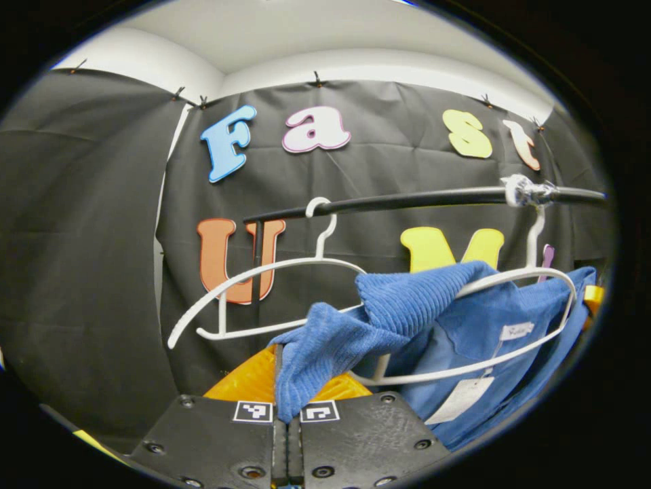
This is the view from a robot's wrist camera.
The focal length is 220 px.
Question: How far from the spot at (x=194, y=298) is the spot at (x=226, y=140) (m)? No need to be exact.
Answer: 0.62 meters.

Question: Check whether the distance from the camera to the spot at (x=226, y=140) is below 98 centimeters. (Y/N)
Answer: Y.

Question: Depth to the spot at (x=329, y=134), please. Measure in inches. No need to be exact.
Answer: 23 inches.

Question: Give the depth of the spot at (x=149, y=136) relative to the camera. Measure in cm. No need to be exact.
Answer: 50 centimeters.

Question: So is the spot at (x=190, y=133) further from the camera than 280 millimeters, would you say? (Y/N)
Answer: Y.

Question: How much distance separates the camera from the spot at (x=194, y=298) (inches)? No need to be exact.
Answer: 23 inches.

